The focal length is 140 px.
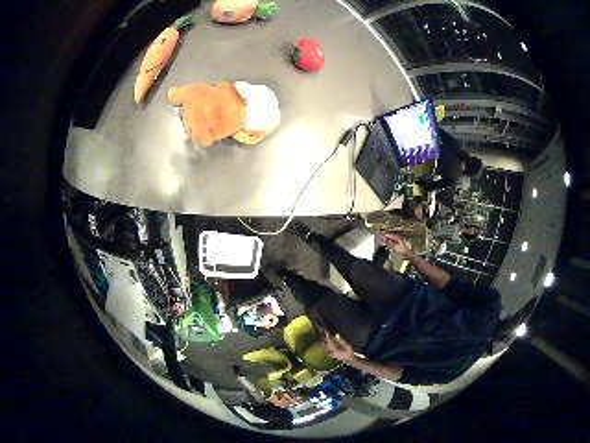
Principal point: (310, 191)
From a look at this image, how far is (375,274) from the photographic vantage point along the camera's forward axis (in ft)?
2.070

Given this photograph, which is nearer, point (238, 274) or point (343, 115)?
point (343, 115)

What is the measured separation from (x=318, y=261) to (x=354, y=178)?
130.0cm

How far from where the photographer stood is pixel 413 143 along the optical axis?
0.529 m

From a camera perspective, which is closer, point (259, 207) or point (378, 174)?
point (259, 207)

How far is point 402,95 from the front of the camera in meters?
0.674

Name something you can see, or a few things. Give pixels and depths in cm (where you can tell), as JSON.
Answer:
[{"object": "lit screen", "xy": [410, 133], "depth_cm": 49.8}, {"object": "plush animal", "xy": [222, 111], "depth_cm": 15.5}, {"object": "carrot plush", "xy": [157, 61]}, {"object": "white crate", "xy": [231, 253], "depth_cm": 76.3}, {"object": "red toy", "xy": [308, 56]}]

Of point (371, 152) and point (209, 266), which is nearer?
point (371, 152)

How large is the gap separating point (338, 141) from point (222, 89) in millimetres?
325

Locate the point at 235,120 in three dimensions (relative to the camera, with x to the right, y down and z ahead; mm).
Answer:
(-116, -96, 178)

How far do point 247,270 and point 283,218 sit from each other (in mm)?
498

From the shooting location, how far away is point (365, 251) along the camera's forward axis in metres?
1.310

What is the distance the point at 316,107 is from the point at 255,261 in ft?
3.040

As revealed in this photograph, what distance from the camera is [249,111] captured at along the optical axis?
189mm

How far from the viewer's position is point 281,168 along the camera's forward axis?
307mm

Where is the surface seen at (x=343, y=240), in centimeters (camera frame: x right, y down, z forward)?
(31.9, 57.0, 134.4)

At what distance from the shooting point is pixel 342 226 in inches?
61.12

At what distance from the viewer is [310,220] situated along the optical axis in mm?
1284
